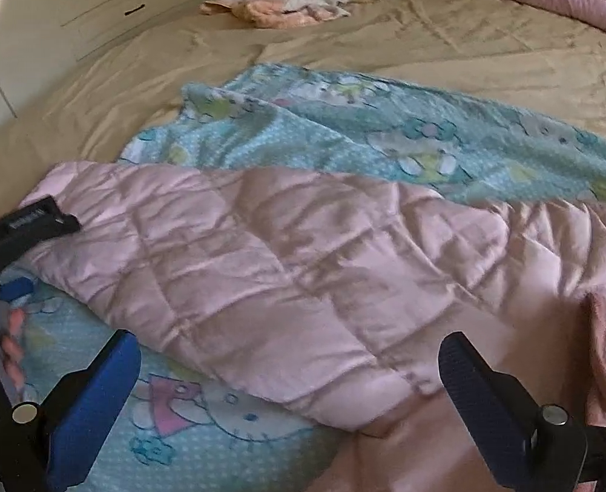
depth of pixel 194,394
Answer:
21.3 cm
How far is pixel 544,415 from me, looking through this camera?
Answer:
6.4 cm
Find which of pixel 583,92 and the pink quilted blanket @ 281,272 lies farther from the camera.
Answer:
pixel 583,92
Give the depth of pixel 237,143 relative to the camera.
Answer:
36.9 cm
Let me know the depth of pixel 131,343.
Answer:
10.6 cm
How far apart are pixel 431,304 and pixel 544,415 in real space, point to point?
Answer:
14.2 cm
